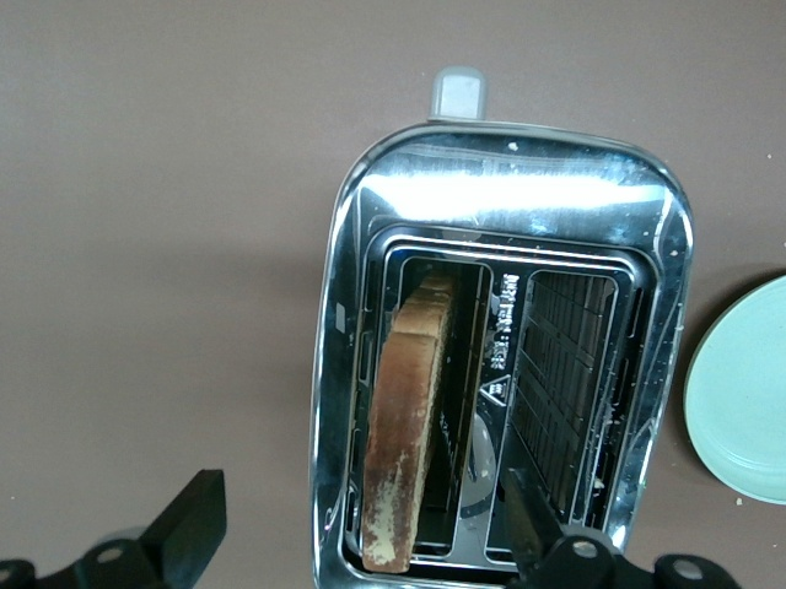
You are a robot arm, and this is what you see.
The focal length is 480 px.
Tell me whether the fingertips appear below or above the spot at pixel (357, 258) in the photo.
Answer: below
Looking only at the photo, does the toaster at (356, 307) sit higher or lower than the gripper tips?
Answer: higher
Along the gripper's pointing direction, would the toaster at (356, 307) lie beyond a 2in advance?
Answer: no
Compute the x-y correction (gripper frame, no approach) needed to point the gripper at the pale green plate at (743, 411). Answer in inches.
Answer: 11.7in right, 2.0in down
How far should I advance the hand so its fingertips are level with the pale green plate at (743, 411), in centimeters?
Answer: approx. 22.4cm
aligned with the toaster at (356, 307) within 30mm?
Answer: no
